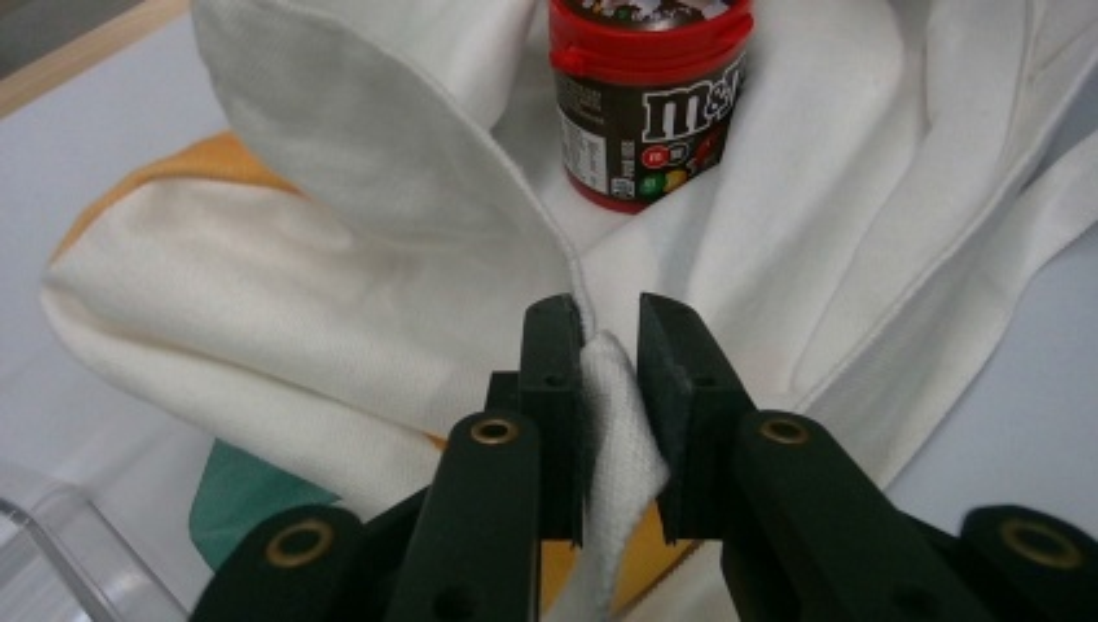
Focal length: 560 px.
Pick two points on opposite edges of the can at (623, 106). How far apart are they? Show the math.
Real span: about 5.7 cm
Edges: (558, 106), (734, 106)
Span in the image = 734 - 558 = 176 px
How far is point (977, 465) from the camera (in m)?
0.148
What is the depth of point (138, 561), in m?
0.159
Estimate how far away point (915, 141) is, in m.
0.178
